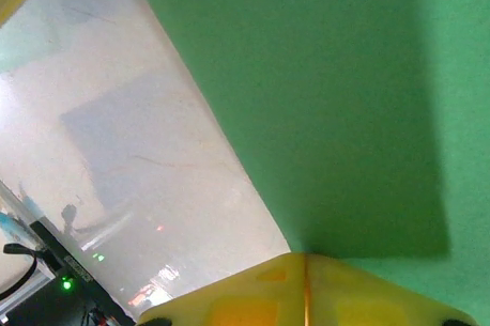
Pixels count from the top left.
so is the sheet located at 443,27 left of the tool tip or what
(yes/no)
No.
